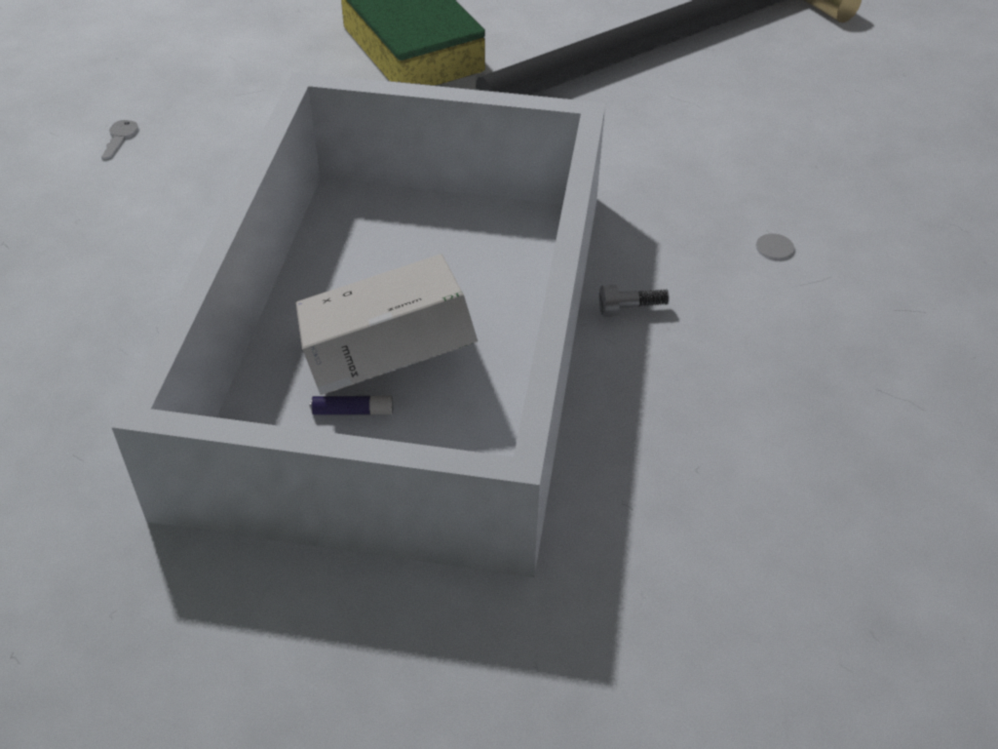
[request] Depth estimate for the spot at [292, 658], please. No need to be exact.
[reply] 54 cm.
[request] the depth at the coin at pixel [775, 247]? No need to be exact.
[reply] 73 cm.
[request] Quick one: the key at pixel [119, 136] nearer the lens than the battery at pixel [351, 405]?
[reply] No.
